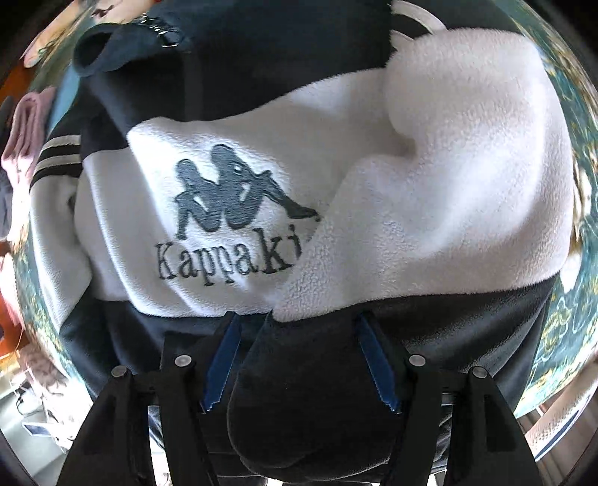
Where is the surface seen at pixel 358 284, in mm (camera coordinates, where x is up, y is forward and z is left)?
(-14, 111, -30)

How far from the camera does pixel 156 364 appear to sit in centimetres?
15.2

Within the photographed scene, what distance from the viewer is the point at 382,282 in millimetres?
110

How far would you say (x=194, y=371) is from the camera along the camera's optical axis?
0.236 ft

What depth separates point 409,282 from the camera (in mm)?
108

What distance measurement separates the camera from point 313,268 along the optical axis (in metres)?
0.109

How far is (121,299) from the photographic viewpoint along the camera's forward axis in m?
0.155

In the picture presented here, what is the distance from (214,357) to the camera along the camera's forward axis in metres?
0.081

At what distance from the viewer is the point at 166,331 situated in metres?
0.148

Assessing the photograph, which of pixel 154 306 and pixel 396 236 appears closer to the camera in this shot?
pixel 396 236

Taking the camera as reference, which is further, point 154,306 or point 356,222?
point 154,306

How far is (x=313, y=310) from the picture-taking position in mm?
113

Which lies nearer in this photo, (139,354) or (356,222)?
(356,222)

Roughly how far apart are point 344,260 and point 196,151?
0.106 metres

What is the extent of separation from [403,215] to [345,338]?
0.072 m

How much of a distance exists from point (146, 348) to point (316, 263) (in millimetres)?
162

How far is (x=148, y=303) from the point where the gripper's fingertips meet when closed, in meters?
0.108

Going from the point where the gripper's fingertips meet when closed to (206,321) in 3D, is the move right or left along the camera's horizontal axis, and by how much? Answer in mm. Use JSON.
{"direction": "left", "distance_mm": 63}

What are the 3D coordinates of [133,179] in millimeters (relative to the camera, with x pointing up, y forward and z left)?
(58, 134, 125)

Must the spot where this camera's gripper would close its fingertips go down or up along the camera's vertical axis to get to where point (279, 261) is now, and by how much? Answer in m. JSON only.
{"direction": "up", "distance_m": 0.033}

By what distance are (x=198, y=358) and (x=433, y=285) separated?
0.118 metres

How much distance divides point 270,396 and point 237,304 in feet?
0.198

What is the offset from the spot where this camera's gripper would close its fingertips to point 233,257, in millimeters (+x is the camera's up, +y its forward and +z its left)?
(36, 1, 39)

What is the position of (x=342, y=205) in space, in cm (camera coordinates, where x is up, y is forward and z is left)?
(2.3, 10.1, -2.0)

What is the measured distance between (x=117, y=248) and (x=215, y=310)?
9.1 cm
